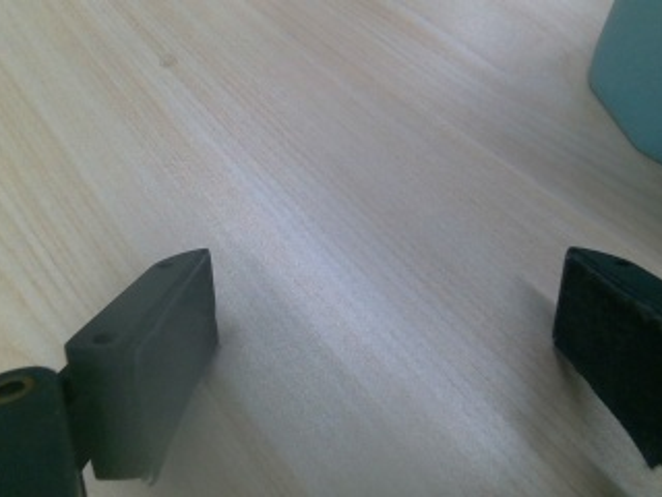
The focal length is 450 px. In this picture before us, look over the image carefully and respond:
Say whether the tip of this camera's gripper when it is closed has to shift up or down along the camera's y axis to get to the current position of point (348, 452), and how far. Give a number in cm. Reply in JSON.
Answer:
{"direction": "down", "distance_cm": 3.3}

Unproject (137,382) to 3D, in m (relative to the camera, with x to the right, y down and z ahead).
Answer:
(-0.027, 0.019, 0.063)

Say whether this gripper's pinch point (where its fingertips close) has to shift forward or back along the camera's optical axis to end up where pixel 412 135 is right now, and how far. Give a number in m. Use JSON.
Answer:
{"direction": "forward", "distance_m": 0.020}

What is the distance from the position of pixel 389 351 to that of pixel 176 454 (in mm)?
50

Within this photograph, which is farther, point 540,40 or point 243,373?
point 540,40

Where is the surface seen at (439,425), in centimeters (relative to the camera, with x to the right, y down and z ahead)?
(2.3, 3.7, 9.3)

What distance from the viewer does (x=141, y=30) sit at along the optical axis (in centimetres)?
16.1

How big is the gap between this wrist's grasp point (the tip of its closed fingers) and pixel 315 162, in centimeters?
4.1

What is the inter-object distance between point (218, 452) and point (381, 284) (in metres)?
0.05

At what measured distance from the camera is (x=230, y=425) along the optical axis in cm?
9.5

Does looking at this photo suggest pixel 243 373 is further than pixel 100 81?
No

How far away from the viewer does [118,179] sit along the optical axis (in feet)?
0.42

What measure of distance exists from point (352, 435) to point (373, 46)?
0.12m

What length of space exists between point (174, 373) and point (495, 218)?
8.6 cm

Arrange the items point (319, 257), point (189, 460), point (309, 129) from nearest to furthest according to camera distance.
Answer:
1. point (189, 460)
2. point (319, 257)
3. point (309, 129)

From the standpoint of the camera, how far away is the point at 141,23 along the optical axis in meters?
0.16

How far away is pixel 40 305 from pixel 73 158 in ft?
0.15

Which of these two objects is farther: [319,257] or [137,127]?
[137,127]

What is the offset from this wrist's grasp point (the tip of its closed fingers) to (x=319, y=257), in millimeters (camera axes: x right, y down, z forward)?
(-16, -6, 2)

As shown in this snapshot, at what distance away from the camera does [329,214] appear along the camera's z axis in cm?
12.0

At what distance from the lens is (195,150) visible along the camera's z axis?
133 mm

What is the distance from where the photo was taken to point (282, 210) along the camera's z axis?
121 mm

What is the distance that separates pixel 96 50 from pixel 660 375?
18.1cm

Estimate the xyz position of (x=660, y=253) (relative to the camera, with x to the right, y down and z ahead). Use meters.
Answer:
(0.083, 0.001, 0.110)

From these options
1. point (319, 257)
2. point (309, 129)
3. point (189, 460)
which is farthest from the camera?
point (309, 129)

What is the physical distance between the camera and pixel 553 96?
0.14m

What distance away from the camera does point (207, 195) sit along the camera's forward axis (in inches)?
4.90
